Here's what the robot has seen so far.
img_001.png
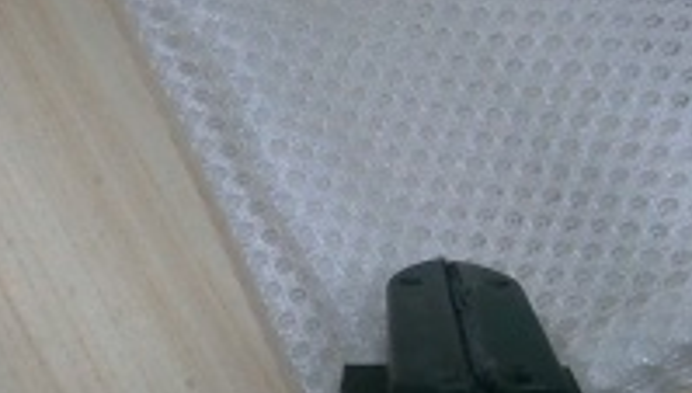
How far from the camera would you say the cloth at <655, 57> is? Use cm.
11.0
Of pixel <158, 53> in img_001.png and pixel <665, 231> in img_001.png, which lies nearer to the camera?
pixel <665, 231> in img_001.png
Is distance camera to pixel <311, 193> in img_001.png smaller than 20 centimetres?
yes
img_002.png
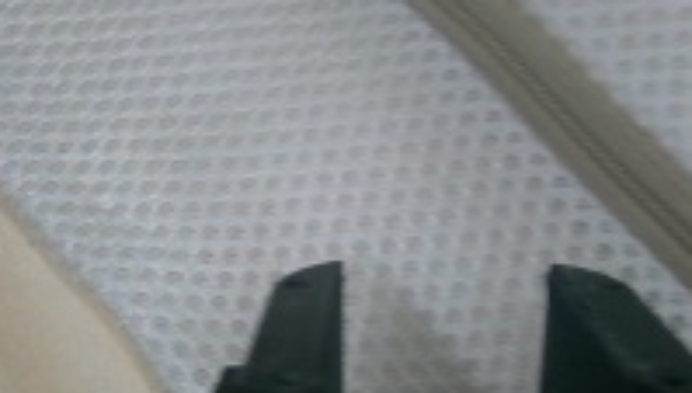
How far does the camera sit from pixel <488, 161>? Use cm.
12.6
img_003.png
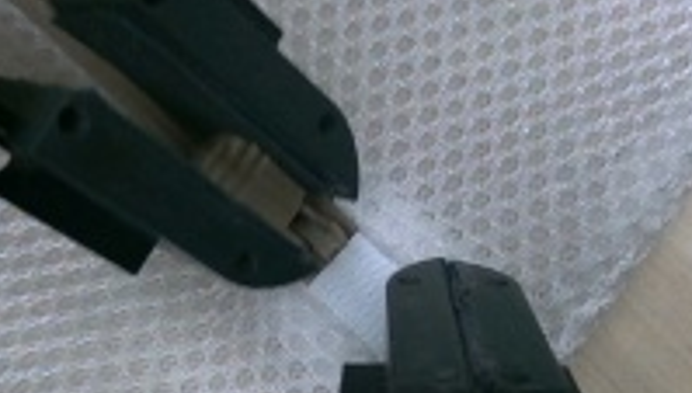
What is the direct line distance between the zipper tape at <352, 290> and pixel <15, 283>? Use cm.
4.7
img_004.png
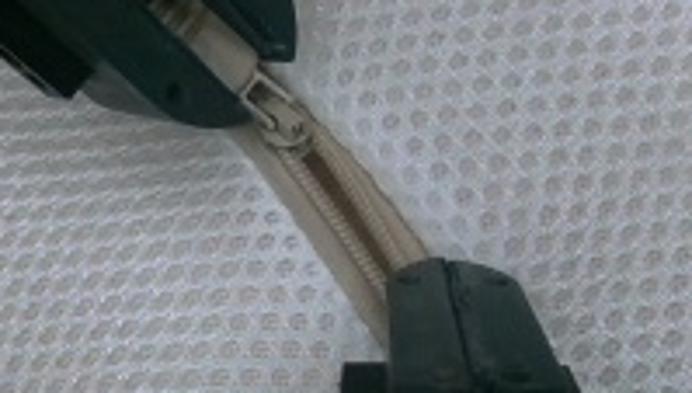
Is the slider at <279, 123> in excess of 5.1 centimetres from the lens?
yes
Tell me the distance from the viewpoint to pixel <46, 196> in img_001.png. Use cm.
12.3
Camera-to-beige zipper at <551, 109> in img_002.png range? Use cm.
12.7
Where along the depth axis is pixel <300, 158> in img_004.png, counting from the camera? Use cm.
12.4
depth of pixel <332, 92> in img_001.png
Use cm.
11.2
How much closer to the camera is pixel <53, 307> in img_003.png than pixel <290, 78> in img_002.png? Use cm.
3.2
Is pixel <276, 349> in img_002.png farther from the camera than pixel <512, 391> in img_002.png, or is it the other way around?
pixel <512, 391> in img_002.png
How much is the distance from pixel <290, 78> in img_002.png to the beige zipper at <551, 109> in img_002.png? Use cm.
4.5
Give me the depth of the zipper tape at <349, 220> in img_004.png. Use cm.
12.0
